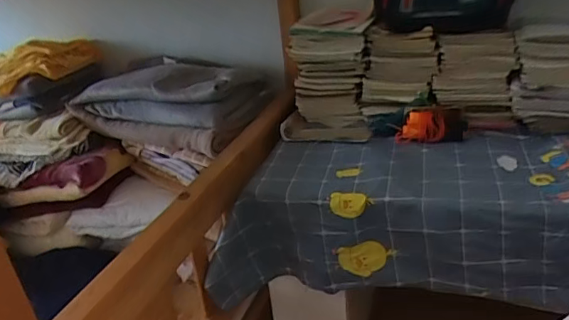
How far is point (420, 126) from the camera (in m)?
1.320
